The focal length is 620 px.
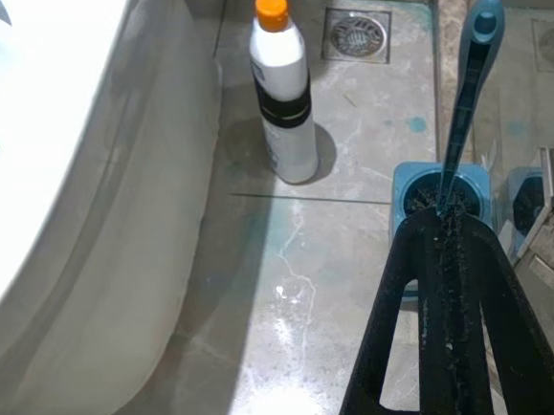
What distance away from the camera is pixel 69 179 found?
38.6cm

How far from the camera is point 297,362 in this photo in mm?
713

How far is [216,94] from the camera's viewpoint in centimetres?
91.5

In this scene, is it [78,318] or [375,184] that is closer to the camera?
[78,318]

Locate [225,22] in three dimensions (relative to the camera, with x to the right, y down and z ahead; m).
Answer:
(-0.070, -0.279, 0.977)

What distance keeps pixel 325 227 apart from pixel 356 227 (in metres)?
0.040

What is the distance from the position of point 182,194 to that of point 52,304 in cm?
36.6

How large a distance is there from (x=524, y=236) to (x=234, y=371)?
396 mm

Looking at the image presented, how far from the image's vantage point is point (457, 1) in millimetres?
894

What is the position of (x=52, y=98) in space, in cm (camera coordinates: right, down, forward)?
(-13.4, -6.6, 41.1)

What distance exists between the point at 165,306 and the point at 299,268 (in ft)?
0.547

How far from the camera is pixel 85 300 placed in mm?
502

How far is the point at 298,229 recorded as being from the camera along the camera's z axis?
31.49 inches

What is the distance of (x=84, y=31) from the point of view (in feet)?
1.422

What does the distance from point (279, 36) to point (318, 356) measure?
0.357m

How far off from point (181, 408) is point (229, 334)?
10.0cm

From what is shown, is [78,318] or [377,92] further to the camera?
[377,92]

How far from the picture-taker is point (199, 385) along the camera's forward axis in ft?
2.348

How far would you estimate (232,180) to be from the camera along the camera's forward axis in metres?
0.846

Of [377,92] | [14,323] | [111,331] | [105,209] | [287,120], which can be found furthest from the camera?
[377,92]

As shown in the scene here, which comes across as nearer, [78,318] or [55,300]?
[55,300]

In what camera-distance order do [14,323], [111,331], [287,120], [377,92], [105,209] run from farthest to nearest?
[377,92]
[287,120]
[111,331]
[105,209]
[14,323]

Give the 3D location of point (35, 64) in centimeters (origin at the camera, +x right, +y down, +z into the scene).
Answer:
(-14.8, -8.9, 42.5)
